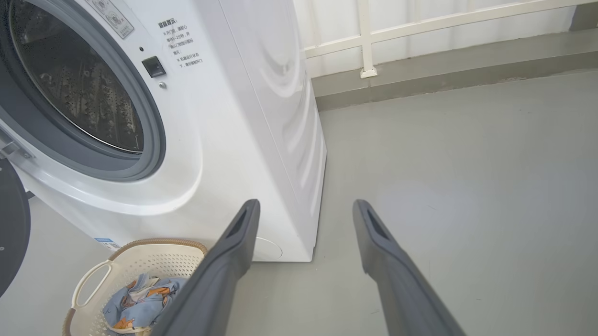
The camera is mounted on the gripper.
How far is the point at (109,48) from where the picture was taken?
26.7 centimetres

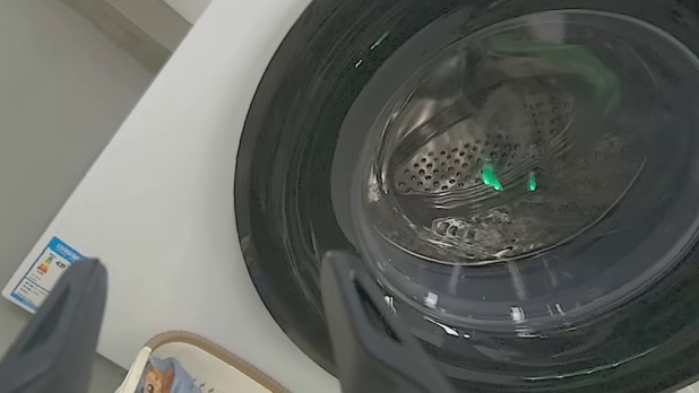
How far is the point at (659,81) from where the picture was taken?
47.3 centimetres

